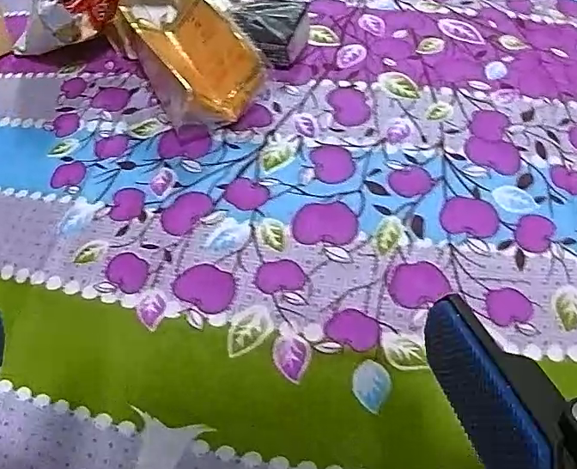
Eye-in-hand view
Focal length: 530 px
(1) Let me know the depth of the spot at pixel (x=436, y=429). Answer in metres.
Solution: 0.163 m
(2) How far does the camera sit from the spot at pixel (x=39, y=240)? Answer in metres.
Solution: 0.218 m
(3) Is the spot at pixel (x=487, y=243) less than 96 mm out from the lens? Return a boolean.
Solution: False
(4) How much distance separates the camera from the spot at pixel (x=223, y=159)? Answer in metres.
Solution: 0.239 m
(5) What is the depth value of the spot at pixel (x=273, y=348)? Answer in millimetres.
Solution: 185 mm
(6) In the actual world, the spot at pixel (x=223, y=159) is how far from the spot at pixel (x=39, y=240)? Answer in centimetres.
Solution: 9.3 cm
